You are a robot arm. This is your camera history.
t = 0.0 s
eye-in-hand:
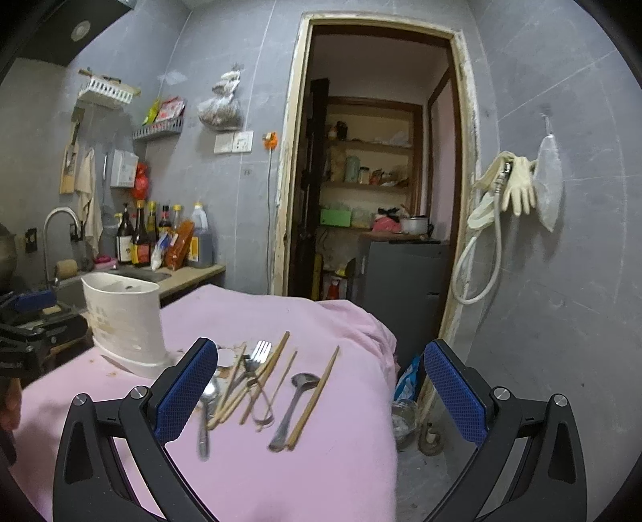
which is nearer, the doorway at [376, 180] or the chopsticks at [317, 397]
The chopsticks.
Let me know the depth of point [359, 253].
Its depth is about 1588 mm.
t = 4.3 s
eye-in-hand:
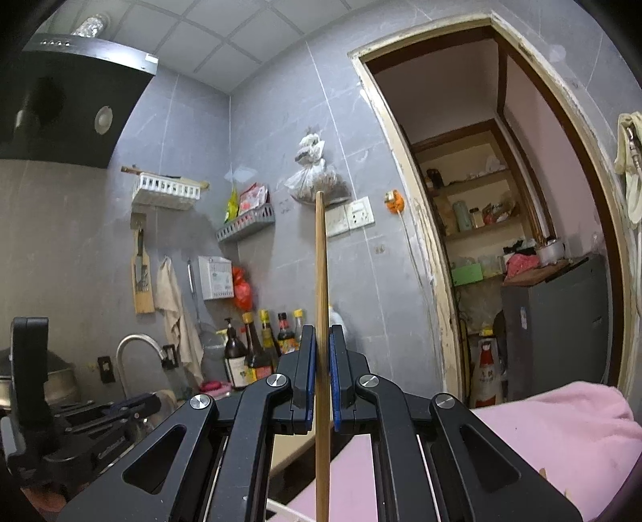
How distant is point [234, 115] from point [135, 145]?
649 mm or so.
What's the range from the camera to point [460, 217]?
I'd estimate 1681 mm.
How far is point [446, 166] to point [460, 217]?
Around 473 mm, point to point.
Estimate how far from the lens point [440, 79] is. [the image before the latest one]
1236 mm from the camera.
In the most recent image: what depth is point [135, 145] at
The depth is 680 mm.
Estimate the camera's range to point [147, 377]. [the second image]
591 mm or so.
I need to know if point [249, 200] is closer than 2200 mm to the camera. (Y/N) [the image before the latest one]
Y
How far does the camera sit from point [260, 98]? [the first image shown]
808 mm, roughly.
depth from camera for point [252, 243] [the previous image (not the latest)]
The camera is 932 mm from point [252, 243].
